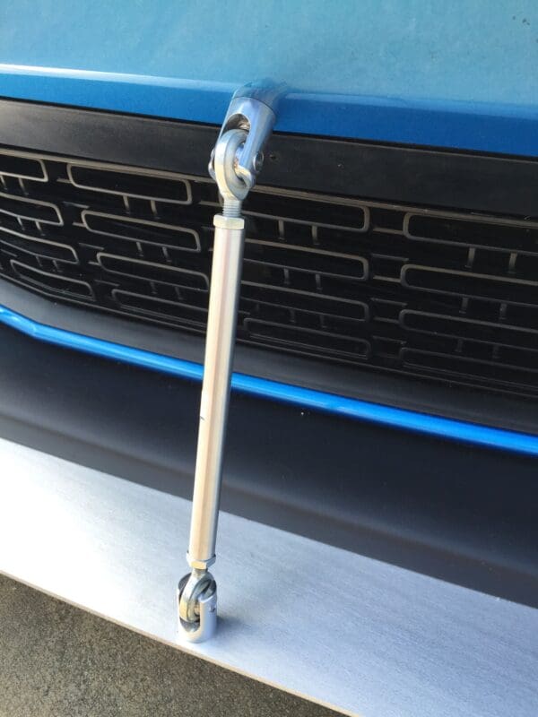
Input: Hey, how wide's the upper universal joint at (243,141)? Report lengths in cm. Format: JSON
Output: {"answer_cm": 2.2}
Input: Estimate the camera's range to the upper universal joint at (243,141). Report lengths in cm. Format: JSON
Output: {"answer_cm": 53.2}
